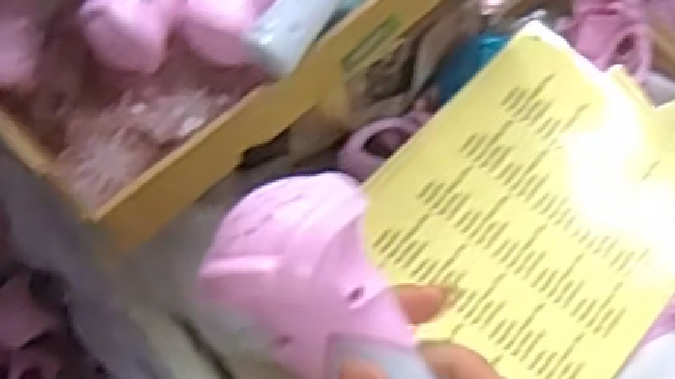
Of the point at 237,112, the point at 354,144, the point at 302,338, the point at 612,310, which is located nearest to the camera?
the point at 302,338

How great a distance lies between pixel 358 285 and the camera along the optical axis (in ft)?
0.950

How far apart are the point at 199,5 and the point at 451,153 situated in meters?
0.218

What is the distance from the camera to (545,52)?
0.736m

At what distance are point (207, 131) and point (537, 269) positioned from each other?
0.252m

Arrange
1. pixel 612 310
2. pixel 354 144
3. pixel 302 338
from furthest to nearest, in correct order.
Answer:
pixel 354 144 > pixel 612 310 > pixel 302 338

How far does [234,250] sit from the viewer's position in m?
0.288

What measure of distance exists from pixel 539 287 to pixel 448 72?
193mm

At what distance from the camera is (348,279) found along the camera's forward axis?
11.28 inches

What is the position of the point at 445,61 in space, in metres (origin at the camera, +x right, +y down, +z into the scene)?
(0.085, -0.100, 0.766)

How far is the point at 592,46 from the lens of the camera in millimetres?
779

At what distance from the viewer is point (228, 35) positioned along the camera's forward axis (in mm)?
611

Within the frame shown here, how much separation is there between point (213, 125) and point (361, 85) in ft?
0.498

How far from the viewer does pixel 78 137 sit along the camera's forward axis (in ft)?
2.052

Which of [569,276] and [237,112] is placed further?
[569,276]

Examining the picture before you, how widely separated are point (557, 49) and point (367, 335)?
1.618 ft

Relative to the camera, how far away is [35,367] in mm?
960

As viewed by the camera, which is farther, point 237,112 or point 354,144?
point 354,144

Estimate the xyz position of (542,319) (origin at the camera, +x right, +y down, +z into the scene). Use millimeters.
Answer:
(143, 91, 667)

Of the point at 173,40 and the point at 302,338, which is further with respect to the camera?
the point at 173,40

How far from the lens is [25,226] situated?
79.6cm

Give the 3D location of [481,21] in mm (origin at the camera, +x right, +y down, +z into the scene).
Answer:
(115, -133, 777)

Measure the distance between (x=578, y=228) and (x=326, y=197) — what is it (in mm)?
447
